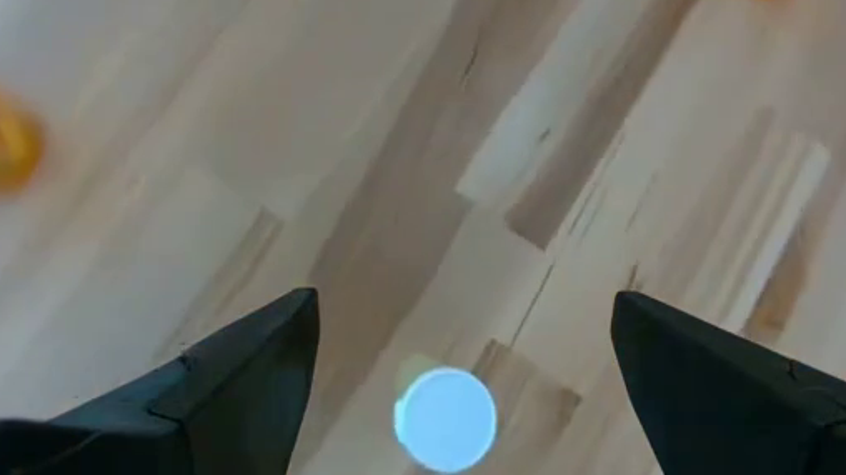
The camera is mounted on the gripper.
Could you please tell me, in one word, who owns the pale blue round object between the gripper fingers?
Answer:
Unknown
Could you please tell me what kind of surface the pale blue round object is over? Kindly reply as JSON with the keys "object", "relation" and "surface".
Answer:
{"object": "pale blue round object", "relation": "on", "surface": "wooden surface"}
Find the left/right offset of the point near x=445, y=417 relative to the tips of the gripper. Measure in cm.
Answer:
left 0.4
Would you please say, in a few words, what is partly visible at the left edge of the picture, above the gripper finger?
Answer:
A blurry, shiny yellow-orange object
